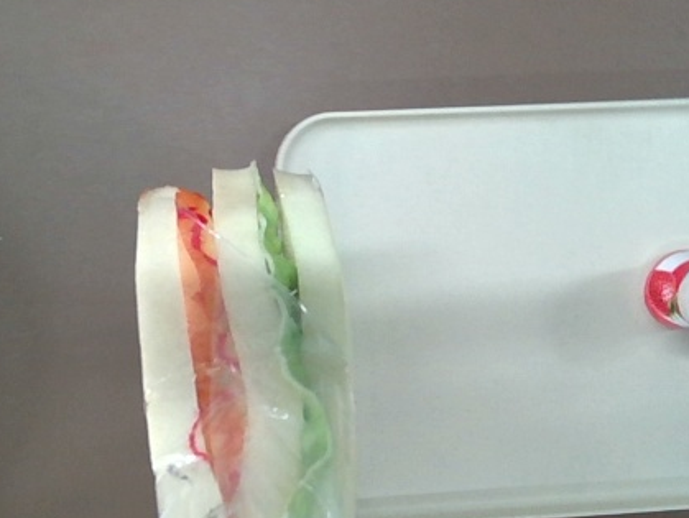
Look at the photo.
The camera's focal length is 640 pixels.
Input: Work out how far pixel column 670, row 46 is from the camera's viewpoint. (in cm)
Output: 40.2
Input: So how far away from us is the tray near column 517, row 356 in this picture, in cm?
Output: 41.0
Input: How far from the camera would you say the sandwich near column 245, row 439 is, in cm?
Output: 11.6
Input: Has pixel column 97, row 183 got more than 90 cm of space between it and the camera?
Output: No.
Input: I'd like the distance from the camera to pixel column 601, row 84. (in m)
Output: 0.400
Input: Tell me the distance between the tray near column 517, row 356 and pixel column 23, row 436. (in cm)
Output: 32.0
